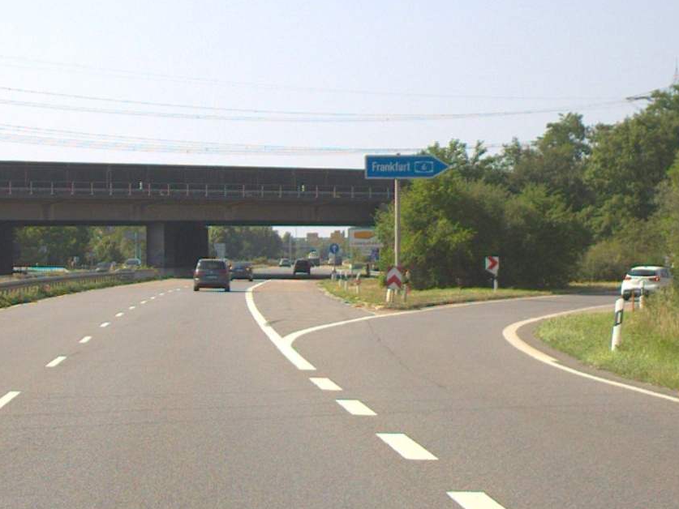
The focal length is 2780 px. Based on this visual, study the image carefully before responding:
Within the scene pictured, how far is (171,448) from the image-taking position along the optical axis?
22.4 meters

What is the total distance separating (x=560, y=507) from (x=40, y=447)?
18.5 feet

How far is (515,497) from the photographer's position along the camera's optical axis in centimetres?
1860

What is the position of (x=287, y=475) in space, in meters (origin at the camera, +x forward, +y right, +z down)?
(19.82, -0.37, 1.57)

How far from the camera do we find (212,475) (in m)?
19.6

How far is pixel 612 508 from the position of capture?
17.9 meters

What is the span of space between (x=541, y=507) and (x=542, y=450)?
5677 mm

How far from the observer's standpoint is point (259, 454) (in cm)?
2227

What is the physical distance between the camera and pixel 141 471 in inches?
793

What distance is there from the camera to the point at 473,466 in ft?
69.0

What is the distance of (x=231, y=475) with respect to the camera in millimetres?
19664

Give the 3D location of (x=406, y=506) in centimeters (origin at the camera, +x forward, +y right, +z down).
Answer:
(1767, 43, 159)

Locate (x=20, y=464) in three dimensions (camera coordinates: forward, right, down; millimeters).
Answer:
(20120, -2316, 1521)

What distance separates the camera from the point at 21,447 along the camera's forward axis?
864 inches
